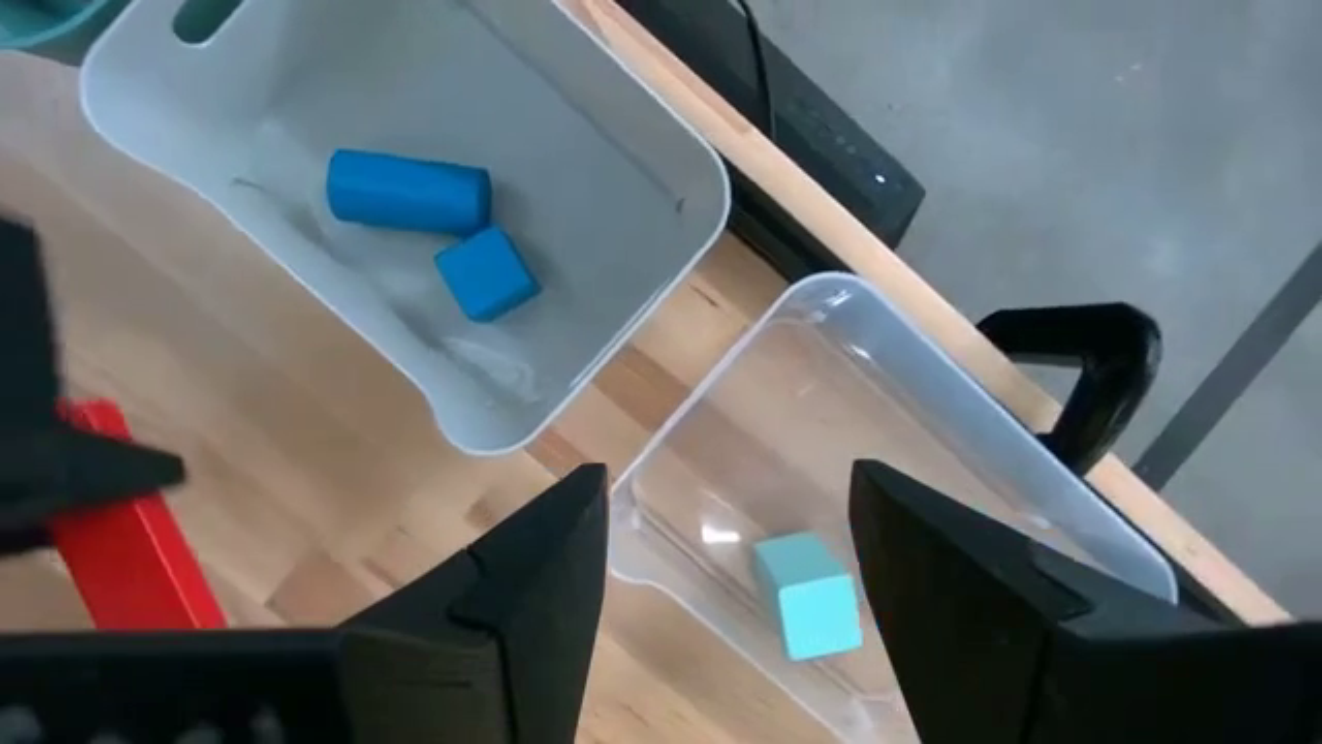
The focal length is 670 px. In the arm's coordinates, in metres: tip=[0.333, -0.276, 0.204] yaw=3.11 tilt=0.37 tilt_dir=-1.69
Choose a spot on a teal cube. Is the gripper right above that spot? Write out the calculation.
Teal cube: pixel (810, 592)
Where the gripper would land: (681, 415)
Offset right in the picture: about 0.048 m
Offset up in the picture: about -0.066 m
Picture right, in the arm's axes = (cos(yaw), sin(yaw)) = (cos(3.11), sin(3.11)) = (-1.000, 0.032)
Picture up, in the arm's axes = (-sin(yaw), cos(yaw)) = (-0.032, -1.000)
Move = offset right * picture right + offset up * picture up = 0.048 * (-1.000, 0.032) + (-0.066) * (-0.032, -1.000) = (-0.046, 0.068) m
Target = tip + move = (0.333, -0.276) + (-0.046, 0.068) = (0.287, -0.208) m
Distance to move = sqrt((-0.046)^2 + 0.068^2) = 0.082 m
Lined up (within 0.02 m)? 0.082 >= 0.02, so no
